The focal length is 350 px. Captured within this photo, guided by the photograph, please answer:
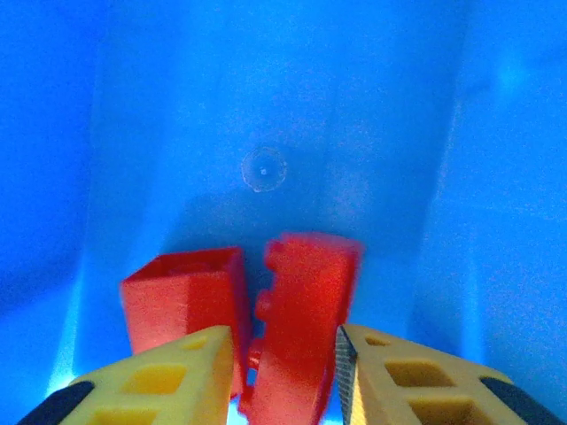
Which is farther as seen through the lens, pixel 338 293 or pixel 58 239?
pixel 58 239

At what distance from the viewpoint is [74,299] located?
0.133m

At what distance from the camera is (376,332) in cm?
8.3

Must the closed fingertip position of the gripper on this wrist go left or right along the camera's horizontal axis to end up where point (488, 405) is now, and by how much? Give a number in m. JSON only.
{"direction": "right", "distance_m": 0.032}

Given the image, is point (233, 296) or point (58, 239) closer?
point (233, 296)

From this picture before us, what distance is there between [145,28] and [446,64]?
0.109 m

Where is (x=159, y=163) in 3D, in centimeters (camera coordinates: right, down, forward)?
(-4.4, -1.9, 12.9)

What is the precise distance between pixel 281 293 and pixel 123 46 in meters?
0.104

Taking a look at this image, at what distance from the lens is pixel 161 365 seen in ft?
0.230

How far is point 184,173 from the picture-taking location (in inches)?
5.08

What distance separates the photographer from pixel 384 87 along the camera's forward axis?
12.5 centimetres

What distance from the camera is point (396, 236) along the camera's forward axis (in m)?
0.130

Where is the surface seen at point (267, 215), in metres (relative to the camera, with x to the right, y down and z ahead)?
(-0.004, 0.001, 0.129)

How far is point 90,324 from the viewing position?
0.436 ft

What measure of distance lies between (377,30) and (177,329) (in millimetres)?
120

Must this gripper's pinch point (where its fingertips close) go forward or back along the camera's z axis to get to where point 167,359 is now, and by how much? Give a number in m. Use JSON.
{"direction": "back", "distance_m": 0.021}

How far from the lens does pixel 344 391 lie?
86 millimetres

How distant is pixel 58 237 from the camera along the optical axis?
12.2 centimetres

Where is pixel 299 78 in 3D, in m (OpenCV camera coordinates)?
(0.007, -0.049, 0.125)

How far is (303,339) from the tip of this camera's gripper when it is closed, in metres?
0.007

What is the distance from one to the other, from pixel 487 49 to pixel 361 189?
0.061 metres

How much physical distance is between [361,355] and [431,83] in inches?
3.95

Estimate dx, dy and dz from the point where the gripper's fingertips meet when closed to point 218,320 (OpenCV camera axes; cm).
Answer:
(-1.9, -0.5, 0.6)

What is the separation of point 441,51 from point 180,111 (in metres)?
0.097
